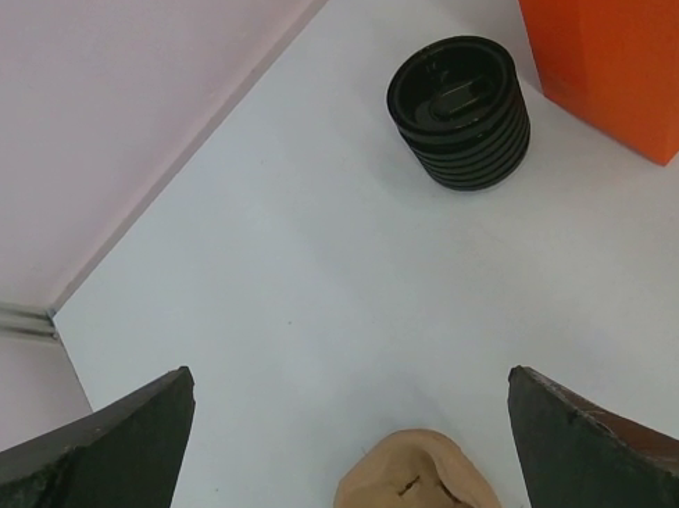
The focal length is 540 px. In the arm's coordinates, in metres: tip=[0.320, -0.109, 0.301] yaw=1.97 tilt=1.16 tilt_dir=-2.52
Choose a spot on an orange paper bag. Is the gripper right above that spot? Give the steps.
Orange paper bag: pixel (642, 53)
Spot straight below the gripper: (529, 412)
Gap right in the image ~ 0.094 m
Gap up in the image ~ 0.187 m
Image right, in the arm's axes = (cos(yaw), sin(yaw)) = (cos(1.97), sin(1.97)) = (-0.389, 0.921)
Image up, in the arm's axes = (-sin(yaw), cos(yaw)) = (-0.921, -0.389)
Move = gap right * image right + gap up * image up = 0.094 * (-0.389, 0.921) + 0.187 * (-0.921, -0.389) = (-0.209, 0.014) m
Goal = tip + move = (0.320, -0.109) + (-0.209, 0.014) = (0.111, -0.095) m
Length of the move = sqrt((-0.209)**2 + 0.014**2) = 0.209 m
Lined up (within 0.02 m)? 0.209 >= 0.02, so no
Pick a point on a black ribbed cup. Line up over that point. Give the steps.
Black ribbed cup: pixel (456, 106)
Spot straight below the gripper: (529, 412)
Gap right in the image ~ -0.024 m
Gap up in the image ~ 0.218 m
Image right, in the arm's axes = (cos(yaw), sin(yaw)) = (cos(1.97), sin(1.97)) = (-0.389, 0.921)
Image up, in the arm's axes = (-sin(yaw), cos(yaw)) = (-0.921, -0.389)
Move = gap right * image right + gap up * image up = -0.024 * (-0.389, 0.921) + 0.218 * (-0.921, -0.389) = (-0.191, -0.107) m
Goal = tip + move = (0.320, -0.109) + (-0.191, -0.107) = (0.129, -0.216) m
Length of the move = sqrt((-0.191)**2 + (-0.107)**2) = 0.219 m
Lined up to begin with (within 0.02 m)? 0.219 >= 0.02, so no
